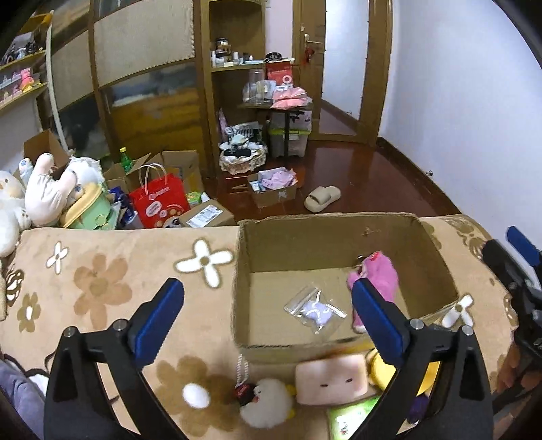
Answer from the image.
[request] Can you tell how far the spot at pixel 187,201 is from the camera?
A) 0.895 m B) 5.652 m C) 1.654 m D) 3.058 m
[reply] A
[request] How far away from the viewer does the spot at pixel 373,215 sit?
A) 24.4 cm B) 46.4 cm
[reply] A
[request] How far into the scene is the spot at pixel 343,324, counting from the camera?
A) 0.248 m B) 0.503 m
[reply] A
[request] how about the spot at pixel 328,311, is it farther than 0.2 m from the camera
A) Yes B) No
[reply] A
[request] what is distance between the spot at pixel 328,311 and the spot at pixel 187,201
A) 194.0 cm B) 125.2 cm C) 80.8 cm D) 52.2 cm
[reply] C
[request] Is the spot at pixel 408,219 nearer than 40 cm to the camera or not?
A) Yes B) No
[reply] A
